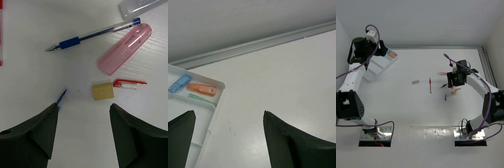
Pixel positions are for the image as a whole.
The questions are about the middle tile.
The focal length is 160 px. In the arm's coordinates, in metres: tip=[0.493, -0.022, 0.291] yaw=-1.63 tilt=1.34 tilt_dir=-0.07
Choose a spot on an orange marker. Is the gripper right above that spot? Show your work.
Orange marker: pixel (201, 89)
Where the gripper would land: (227, 151)
Offset right in the image ~ -0.074 m
Offset up in the image ~ 0.165 m
Image right, in the arm's axes = (cos(yaw), sin(yaw)) = (cos(-1.63), sin(-1.63)) = (-0.059, -0.998)
Image up, in the arm's axes = (-sin(yaw), cos(yaw)) = (0.998, -0.059)
Move = offset right * image right + offset up * image up = -0.074 * (-0.059, -0.998) + 0.165 * (0.998, -0.059) = (0.169, 0.064) m
Goal = tip + move = (0.493, -0.022) + (0.169, 0.064) = (0.662, 0.042) m
Distance to move = sqrt(0.169**2 + 0.064**2) = 0.181 m
Lined up (within 0.02 m)? 0.181 >= 0.02, so no
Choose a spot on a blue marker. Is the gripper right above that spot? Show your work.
Blue marker: pixel (179, 83)
Where the gripper would land: (227, 151)
Offset right in the image ~ -0.137 m
Offset up in the image ~ 0.177 m
Image right, in the arm's axes = (cos(yaw), sin(yaw)) = (cos(-1.63), sin(-1.63)) = (-0.059, -0.998)
Image up, in the arm's axes = (-sin(yaw), cos(yaw)) = (0.998, -0.059)
Move = offset right * image right + offset up * image up = -0.137 * (-0.059, -0.998) + 0.177 * (0.998, -0.059) = (0.185, 0.126) m
Goal = tip + move = (0.493, -0.022) + (0.185, 0.126) = (0.678, 0.104) m
Distance to move = sqrt(0.185**2 + 0.126**2) = 0.224 m
Lined up (within 0.02 m)? 0.224 >= 0.02, so no
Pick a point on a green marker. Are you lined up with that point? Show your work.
Green marker: pixel (196, 97)
Where the gripper would land: (227, 151)
Offset right in the image ~ -0.086 m
Offset up in the image ~ 0.138 m
Image right, in the arm's axes = (cos(yaw), sin(yaw)) = (cos(-1.63), sin(-1.63)) = (-0.059, -0.998)
Image up, in the arm's axes = (-sin(yaw), cos(yaw)) = (0.998, -0.059)
Move = offset right * image right + offset up * image up = -0.086 * (-0.059, -0.998) + 0.138 * (0.998, -0.059) = (0.143, 0.078) m
Goal = tip + move = (0.493, -0.022) + (0.143, 0.078) = (0.636, 0.056) m
Distance to move = sqrt(0.143**2 + 0.078**2) = 0.163 m
Lined up (within 0.02 m)? 0.163 >= 0.02, so no
